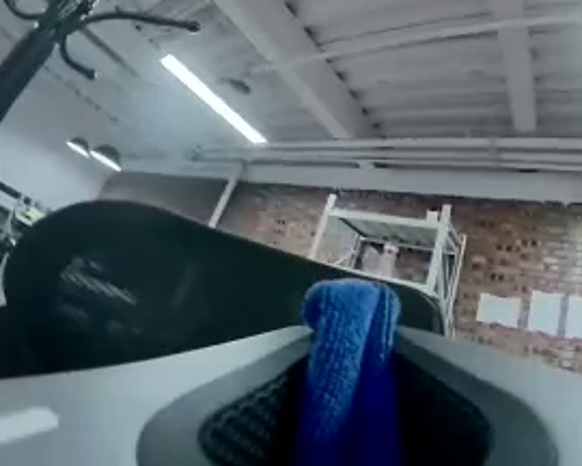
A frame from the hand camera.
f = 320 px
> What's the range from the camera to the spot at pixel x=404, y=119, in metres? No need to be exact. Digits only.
2.8
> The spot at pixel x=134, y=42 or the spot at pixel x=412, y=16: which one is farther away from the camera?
spot at pixel x=134, y=42
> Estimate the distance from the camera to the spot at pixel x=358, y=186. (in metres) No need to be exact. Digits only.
3.4
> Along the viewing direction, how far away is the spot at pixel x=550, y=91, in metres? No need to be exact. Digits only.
1.7
